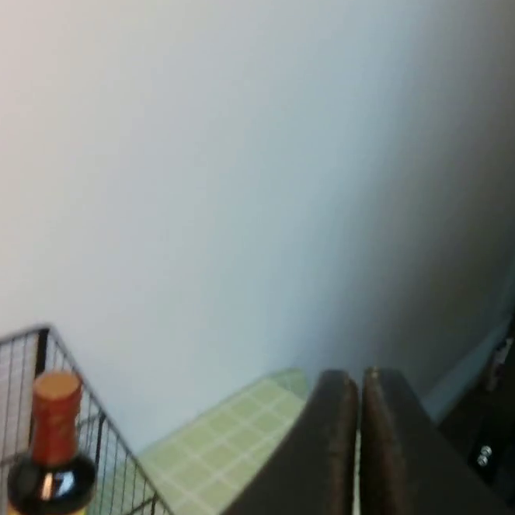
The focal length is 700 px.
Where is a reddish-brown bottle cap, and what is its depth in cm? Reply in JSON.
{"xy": [57, 401], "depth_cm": 48.1}
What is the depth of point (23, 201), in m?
0.530
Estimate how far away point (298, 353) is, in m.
1.070
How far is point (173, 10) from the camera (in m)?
0.569
